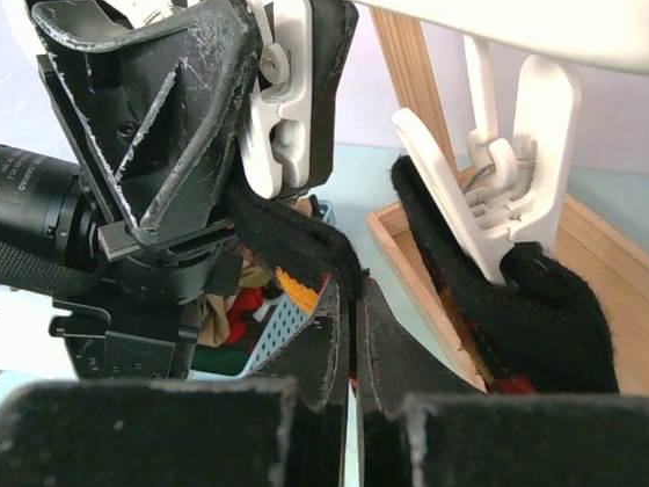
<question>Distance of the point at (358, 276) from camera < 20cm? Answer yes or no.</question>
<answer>yes</answer>
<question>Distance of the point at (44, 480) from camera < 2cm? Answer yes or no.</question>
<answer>no</answer>
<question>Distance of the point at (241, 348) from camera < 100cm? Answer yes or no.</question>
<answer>yes</answer>
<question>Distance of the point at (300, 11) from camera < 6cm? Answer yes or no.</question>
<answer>no</answer>
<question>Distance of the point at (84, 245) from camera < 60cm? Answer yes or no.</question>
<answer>yes</answer>
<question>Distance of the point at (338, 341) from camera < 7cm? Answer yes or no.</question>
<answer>no</answer>
